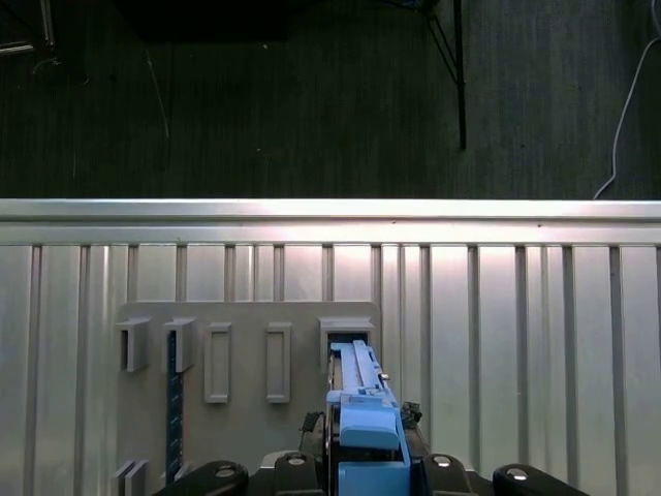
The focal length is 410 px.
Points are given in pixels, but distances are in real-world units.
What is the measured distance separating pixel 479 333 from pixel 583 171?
1062mm

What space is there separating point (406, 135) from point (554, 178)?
1.434 feet

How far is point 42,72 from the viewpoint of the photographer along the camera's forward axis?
3.778ft

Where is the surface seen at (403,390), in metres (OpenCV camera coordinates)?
(0.058, 0.110, 0.326)

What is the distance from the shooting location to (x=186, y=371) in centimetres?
31.8

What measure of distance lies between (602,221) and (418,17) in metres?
1.073

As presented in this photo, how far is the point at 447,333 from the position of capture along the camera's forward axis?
33.1 cm

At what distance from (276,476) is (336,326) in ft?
0.635

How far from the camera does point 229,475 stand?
103 mm

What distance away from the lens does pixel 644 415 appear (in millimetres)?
328

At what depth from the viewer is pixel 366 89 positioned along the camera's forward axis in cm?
116.1

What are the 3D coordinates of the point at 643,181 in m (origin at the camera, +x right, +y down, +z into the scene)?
(0.897, -0.204, 1.157)

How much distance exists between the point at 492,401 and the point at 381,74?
104.8cm

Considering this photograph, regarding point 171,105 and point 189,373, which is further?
point 171,105

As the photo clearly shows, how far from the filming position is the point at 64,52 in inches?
45.33

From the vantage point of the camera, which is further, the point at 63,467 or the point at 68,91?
the point at 68,91

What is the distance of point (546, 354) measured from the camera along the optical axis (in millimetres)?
330

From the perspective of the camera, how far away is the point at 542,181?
1150 millimetres

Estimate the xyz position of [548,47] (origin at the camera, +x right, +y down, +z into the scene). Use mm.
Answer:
(640, -603, 1185)

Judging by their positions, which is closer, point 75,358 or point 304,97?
point 75,358

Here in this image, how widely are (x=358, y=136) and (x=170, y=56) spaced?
0.584 meters
